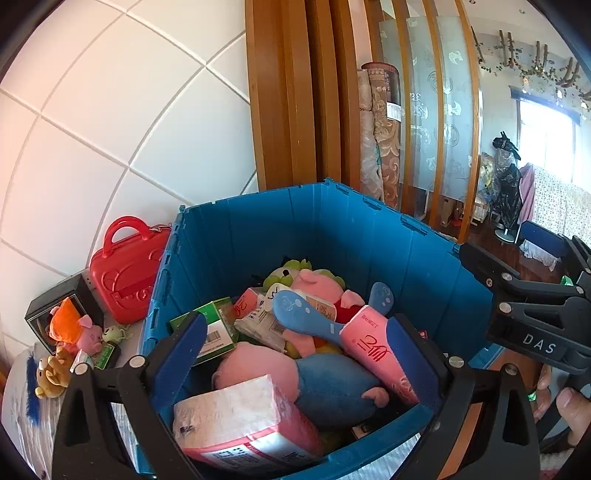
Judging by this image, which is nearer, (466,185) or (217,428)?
(217,428)

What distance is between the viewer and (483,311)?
8.41 inches

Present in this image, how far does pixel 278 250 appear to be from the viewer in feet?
2.061

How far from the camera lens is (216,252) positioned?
56.5cm

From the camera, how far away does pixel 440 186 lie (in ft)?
3.397

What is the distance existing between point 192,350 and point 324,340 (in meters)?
0.209

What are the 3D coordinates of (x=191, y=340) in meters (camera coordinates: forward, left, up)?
(0.091, 0.047, -0.042)

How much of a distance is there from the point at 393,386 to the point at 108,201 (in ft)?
2.595

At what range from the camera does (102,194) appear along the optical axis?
486 millimetres

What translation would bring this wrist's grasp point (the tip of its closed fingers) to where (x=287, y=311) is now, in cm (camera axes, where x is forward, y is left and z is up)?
(10.9, 0.8, -3.2)

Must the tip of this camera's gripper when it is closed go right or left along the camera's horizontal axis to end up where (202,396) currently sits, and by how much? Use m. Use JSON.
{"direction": "left", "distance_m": 0.069}

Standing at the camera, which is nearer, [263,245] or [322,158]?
[263,245]

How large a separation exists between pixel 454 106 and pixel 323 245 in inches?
42.62

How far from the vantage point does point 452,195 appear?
3.448 ft

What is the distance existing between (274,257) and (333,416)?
0.491 m

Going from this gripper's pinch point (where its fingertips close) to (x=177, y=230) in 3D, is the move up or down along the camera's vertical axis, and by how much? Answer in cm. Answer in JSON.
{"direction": "up", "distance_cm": 6.9}

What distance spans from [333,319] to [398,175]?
3.406 ft

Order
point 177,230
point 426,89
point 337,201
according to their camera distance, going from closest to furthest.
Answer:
point 177,230
point 337,201
point 426,89

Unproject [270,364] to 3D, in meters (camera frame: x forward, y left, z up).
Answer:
(0.195, 0.023, -0.109)

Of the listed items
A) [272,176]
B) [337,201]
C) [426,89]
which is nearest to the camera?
[337,201]

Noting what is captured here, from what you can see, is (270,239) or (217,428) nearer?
(217,428)

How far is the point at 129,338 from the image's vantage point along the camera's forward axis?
0.484 metres

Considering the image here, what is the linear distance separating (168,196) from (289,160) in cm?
42.9

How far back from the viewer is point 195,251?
0.443 metres

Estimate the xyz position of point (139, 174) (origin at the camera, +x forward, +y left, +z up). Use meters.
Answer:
(0.548, 0.473, 0.228)

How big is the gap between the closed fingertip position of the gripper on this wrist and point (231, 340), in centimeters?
10.9

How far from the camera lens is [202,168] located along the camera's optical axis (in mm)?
677
